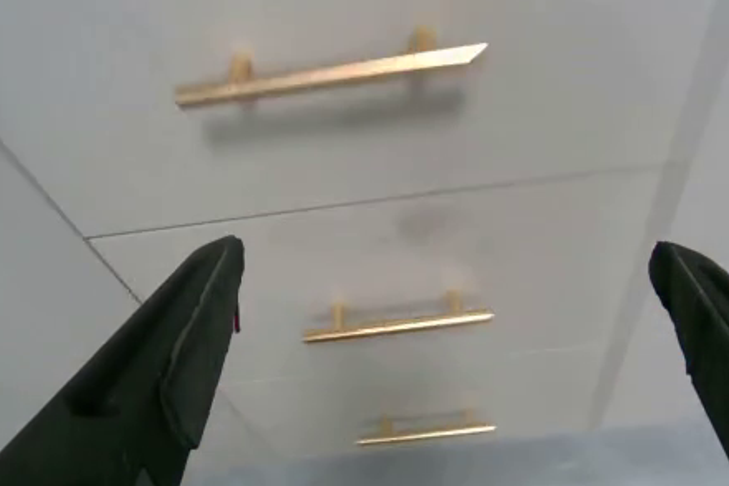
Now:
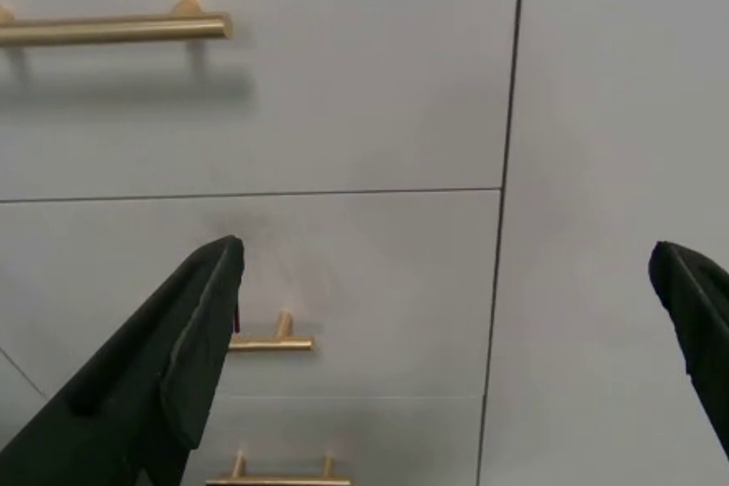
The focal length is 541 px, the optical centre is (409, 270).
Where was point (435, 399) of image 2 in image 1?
[567, 349]
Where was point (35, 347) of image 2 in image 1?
hidden
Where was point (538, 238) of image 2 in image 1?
[685, 201]
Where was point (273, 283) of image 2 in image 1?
[444, 267]
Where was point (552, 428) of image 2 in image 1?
[667, 362]
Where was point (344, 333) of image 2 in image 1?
[497, 302]
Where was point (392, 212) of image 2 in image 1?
[562, 194]
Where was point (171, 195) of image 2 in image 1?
[369, 204]
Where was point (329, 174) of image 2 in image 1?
[513, 168]
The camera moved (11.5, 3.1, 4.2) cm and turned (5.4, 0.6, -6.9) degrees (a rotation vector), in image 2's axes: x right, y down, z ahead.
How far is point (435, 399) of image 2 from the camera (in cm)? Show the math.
In image 1: (567, 349)
Lens distortion: small
Without the rotation = (567, 349) rotated by (-5.4, -0.6, 6.9) degrees = (550, 420)
Parallax in x = 550 - 435 = 115 px
Pixels from centre = 550 - 409 = 141 px
Depth = (focal length * move right - pixels from centre * move ahead) / parallax = (541 * 11.5 - 141 * 4.2) / 115 = (6221.5 - 592.2) / 115 = 5629.3 / 115 = 49.0 cm
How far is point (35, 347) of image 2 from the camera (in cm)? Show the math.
In image 1: hidden, so can't triangulate
Estimated depth ≈ 42.9 cm
